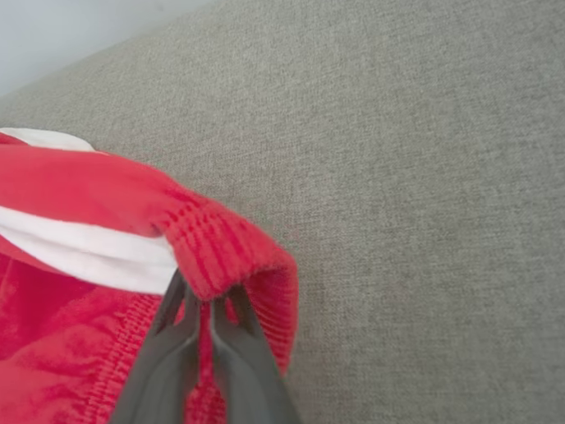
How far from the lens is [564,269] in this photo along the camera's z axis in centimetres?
12.2

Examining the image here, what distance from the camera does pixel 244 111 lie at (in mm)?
190

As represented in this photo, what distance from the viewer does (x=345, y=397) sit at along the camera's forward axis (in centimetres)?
12.2

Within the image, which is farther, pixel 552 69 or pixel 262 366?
pixel 552 69

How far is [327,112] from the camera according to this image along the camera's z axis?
6.83 inches

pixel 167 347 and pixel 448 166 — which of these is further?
pixel 448 166

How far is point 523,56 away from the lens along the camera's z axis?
0.16 metres

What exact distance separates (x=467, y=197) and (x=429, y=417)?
0.223 ft

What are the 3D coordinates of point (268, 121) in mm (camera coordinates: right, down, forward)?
(-7, -40, 182)

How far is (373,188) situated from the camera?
0.492 ft

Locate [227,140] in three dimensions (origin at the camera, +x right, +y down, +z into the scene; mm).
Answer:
(-25, -33, 185)

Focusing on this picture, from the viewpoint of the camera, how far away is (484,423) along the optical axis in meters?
0.11

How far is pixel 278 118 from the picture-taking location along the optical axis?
0.18 m

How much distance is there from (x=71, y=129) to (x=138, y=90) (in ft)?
0.17

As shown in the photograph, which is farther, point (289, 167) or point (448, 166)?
point (289, 167)

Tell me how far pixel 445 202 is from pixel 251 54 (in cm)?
12.6

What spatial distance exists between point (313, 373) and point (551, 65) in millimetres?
133

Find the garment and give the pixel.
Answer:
[7,320]
